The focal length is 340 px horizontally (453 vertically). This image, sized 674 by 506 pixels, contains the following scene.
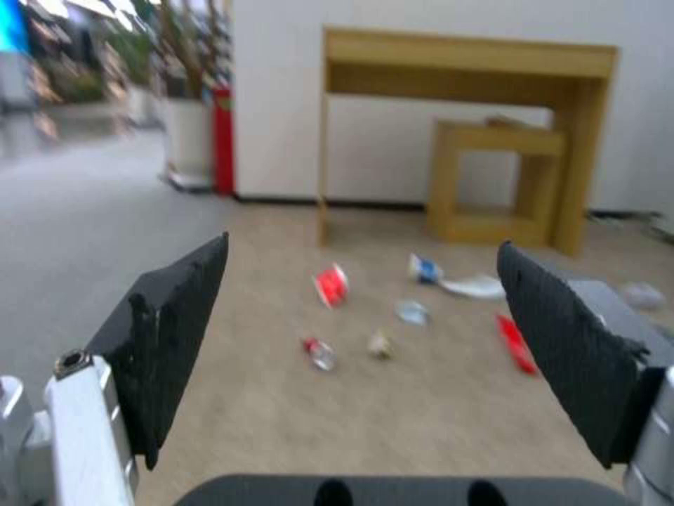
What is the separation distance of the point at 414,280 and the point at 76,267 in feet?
4.68

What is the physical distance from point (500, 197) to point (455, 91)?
0.73 metres

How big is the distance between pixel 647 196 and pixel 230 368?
2.83 metres

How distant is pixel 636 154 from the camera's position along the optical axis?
7.353 ft

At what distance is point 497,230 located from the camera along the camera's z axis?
1.81m

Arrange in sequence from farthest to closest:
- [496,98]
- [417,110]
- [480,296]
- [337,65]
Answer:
[417,110] → [496,98] → [337,65] → [480,296]

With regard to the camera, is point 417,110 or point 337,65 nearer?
point 337,65

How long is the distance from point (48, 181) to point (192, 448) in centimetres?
264.3

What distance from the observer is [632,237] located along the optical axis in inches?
80.24

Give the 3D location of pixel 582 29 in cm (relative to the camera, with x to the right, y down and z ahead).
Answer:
(147.9, -102.6, 204.1)

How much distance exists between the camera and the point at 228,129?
7.393 feet

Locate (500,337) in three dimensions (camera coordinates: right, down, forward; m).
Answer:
(0.544, 0.201, 1.132)

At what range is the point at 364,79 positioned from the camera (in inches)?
70.27

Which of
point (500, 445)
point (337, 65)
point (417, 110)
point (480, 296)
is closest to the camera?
point (500, 445)

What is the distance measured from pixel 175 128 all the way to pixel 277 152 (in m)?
0.72

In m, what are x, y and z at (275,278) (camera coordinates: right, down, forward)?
(-0.252, 0.068, 1.406)

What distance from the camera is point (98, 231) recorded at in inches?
69.15

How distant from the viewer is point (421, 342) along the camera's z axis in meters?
1.09

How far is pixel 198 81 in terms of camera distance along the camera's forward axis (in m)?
2.34

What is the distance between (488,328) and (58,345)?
1.35 meters

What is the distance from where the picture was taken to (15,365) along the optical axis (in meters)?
0.93

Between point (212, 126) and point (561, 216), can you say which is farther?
point (212, 126)

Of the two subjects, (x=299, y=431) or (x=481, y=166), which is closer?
(x=299, y=431)
